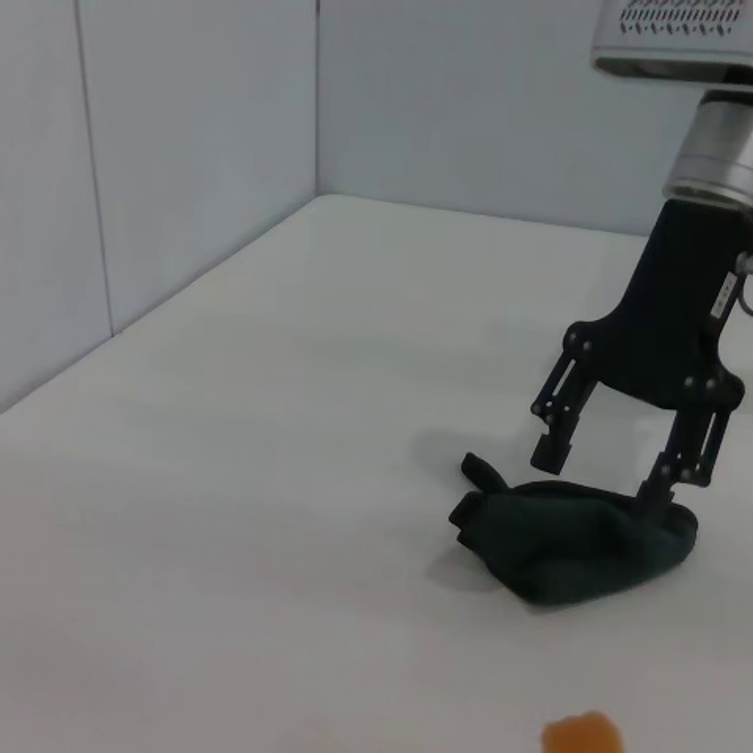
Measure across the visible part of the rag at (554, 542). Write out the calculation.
True size: about 12.4 cm
Opposite edges: (473, 552), (696, 527)
Size in the image = sqrt((696 - 473)^2 + (552 - 527)^2) = 224 px
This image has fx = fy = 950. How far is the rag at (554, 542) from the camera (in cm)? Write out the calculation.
Distance = focal length * true size / size in the image = 950 * 12.4 / 224 = 52.6 cm
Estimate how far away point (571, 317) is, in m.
0.788
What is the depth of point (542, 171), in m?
0.961
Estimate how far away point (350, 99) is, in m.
0.987
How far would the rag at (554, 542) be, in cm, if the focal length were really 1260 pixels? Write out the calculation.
Distance = focal length * true size / size in the image = 1260 * 12.4 / 224 = 69.8 cm
